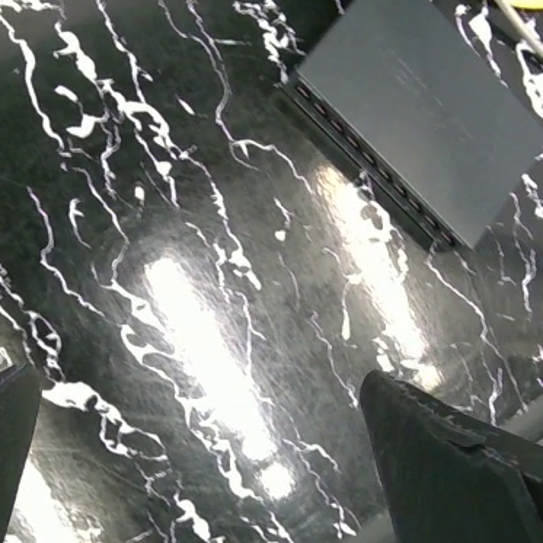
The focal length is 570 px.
Report the depth value at the black box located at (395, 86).
A: 6.5 inches
B: 3.1 inches
C: 13.5 inches
D: 1.5 inches
C
Lateral offset direction of the black box relative to the TCP: left or right?
A: left
B: right
B
